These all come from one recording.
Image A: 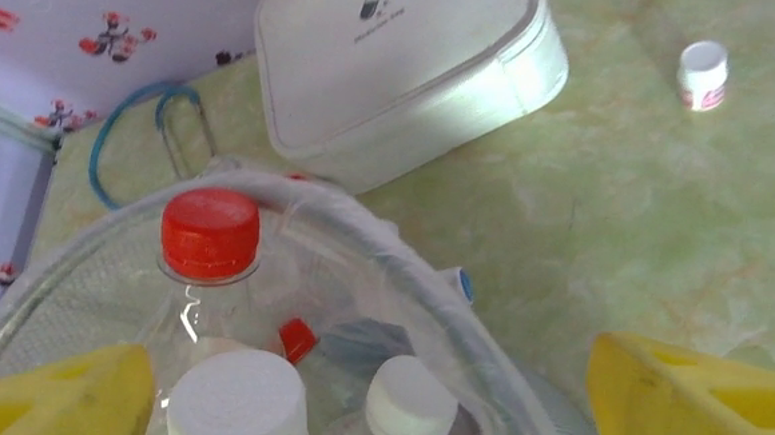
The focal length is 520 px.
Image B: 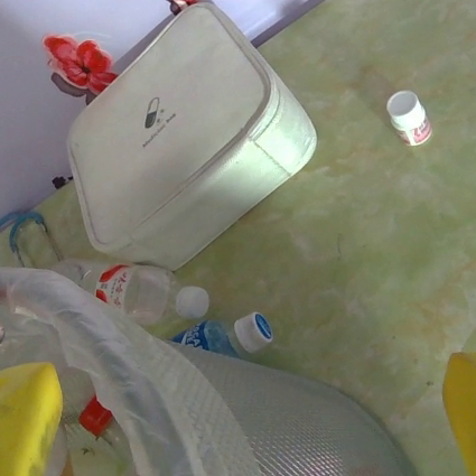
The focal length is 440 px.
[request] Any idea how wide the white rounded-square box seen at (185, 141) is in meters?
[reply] ~0.260 meters
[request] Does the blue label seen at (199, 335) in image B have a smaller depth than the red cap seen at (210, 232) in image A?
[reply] no
